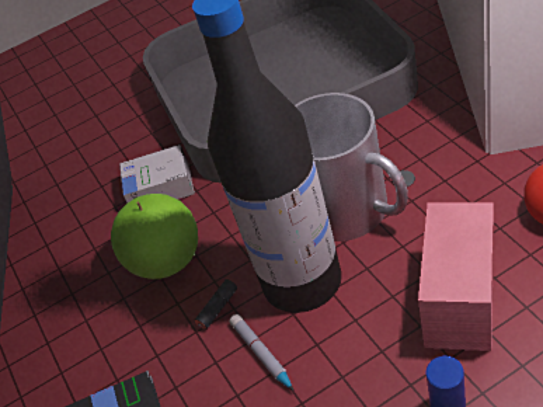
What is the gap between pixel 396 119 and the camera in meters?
0.850

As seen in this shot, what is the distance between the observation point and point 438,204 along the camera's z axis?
665 millimetres

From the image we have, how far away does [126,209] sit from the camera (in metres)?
0.737

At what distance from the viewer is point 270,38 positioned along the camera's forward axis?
996mm

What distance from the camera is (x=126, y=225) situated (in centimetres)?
72.5

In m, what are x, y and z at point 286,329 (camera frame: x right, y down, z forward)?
(0.014, 0.113, 0.696)

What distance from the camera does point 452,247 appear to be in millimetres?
630

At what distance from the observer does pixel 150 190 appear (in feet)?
2.699

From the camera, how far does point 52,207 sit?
875 mm

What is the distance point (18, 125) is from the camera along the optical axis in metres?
0.991
